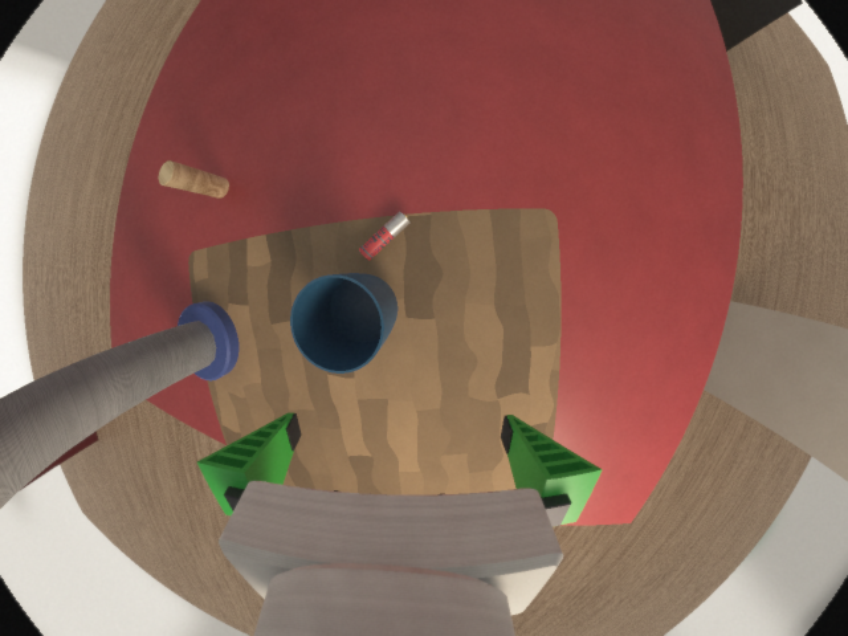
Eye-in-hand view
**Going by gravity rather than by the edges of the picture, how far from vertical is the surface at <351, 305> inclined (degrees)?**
90

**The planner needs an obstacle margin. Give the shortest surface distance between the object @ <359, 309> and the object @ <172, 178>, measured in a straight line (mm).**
170

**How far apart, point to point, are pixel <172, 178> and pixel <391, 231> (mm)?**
209

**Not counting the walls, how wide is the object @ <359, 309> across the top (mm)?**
65

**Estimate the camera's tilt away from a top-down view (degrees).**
10

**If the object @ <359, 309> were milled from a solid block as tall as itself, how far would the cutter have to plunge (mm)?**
74

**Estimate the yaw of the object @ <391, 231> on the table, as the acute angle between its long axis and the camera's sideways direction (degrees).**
42

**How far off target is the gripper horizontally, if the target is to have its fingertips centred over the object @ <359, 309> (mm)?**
66

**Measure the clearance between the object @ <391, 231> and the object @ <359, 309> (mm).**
12

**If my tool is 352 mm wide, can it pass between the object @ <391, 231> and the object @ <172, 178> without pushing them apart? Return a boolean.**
false

